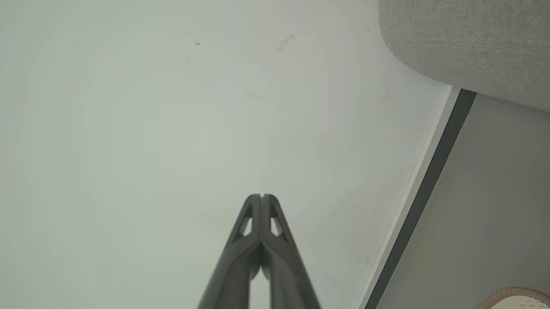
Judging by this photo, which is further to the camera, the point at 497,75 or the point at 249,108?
the point at 249,108

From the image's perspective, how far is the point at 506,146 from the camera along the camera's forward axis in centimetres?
50.1

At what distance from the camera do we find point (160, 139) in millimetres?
557

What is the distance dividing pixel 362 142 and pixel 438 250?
343 millimetres

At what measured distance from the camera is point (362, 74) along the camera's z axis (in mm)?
540

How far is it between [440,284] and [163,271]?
739mm

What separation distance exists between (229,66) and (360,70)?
261 millimetres

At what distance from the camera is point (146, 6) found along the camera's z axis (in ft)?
1.546

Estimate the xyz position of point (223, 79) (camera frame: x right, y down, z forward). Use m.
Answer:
(-0.104, -0.149, 0.524)

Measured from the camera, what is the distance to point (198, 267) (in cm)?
69.5

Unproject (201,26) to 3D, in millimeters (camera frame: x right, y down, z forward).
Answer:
(-135, -235, 490)

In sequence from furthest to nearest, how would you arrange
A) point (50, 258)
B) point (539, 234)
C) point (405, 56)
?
point (50, 258), point (539, 234), point (405, 56)

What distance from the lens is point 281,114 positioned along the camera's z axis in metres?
0.557

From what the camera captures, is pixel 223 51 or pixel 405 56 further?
pixel 223 51

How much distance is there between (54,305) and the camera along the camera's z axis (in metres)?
0.708

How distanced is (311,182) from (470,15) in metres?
0.450

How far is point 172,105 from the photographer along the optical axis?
534 millimetres

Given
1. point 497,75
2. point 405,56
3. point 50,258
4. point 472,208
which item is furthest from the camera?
point 50,258

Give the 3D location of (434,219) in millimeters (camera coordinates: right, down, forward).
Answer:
(415, 168, 656)

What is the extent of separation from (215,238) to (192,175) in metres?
0.192

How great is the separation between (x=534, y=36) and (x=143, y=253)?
0.807 meters

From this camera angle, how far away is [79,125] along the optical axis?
0.529 meters

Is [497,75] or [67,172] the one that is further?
[67,172]
